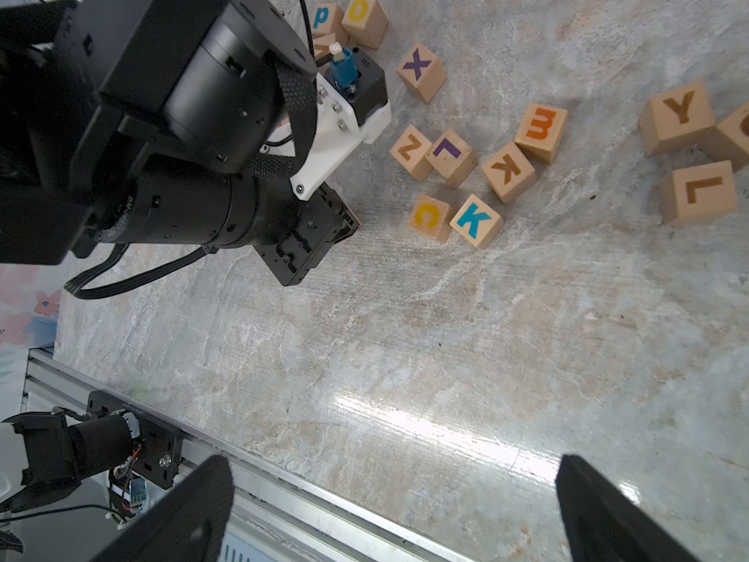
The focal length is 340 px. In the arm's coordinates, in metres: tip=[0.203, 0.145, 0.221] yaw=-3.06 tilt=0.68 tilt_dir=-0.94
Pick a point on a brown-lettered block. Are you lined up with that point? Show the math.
Brown-lettered block: at (745, 137)
Where the gripper would land if lowered straight down: (499, 368)
Offset right in the image ≈ 0.155 m
Offset up in the image ≈ 0.143 m
Image right, in the arm's axes = (cos(yaw), sin(yaw)) = (cos(-3.06), sin(-3.06)) = (-0.997, -0.082)
Image up, in the arm's axes = (-sin(yaw), cos(yaw)) = (0.082, -0.997)
Move = offset right × image right + offset up × image up = 0.155 × (-0.997, -0.082) + 0.143 × (0.082, -0.997) = (-0.143, -0.155) m
Goal = tip + move = (0.203, 0.145) + (-0.143, -0.155) = (0.060, -0.010) m
Length of the move = √((-0.143)² + (-0.155)²) = 0.211 m
Lined up (within 0.02 m)? 0.211 ≥ 0.02, so no
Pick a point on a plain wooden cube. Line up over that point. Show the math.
Plain wooden cube: at (450, 156)
Where the gripper would land if lowered straight down: (499, 368)
Offset right in the image ≈ -0.031 m
Offset up in the image ≈ 0.163 m
Image right, in the arm's axes = (cos(yaw), sin(yaw)) = (cos(-3.06), sin(-3.06)) = (-0.997, -0.082)
Image up, in the arm's axes = (-sin(yaw), cos(yaw)) = (0.082, -0.997)
Move = offset right × image right + offset up × image up = -0.031 × (-0.997, -0.082) + 0.163 × (0.082, -0.997) = (0.044, -0.160) m
Goal = tip + move = (0.203, 0.145) + (0.044, -0.160) = (0.247, -0.015) m
Length of the move = √(0.044² + (-0.160)²) = 0.166 m
Already lined up (within 0.02 m)? 0.166 ≥ 0.02, so no
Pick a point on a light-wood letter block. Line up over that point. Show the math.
Light-wood letter block: at (545, 120)
Where the gripper would land if lowered straight down: (499, 368)
Offset right in the image ≈ 0.043 m
Offset up in the image ≈ 0.177 m
Image right, in the arm's axes = (cos(yaw), sin(yaw)) = (cos(-3.06), sin(-3.06)) = (-0.997, -0.082)
Image up, in the arm's axes = (-sin(yaw), cos(yaw)) = (0.082, -0.997)
Move = offset right × image right + offset up × image up = 0.043 × (-0.997, -0.082) + 0.177 × (0.082, -0.997) = (-0.028, -0.180) m
Goal = tip + move = (0.203, 0.145) + (-0.028, -0.180) = (0.175, -0.035) m
Length of the move = √((-0.028)² + (-0.180)²) = 0.182 m
Already lined up (within 0.02 m)? 0.182 ≥ 0.02, so no
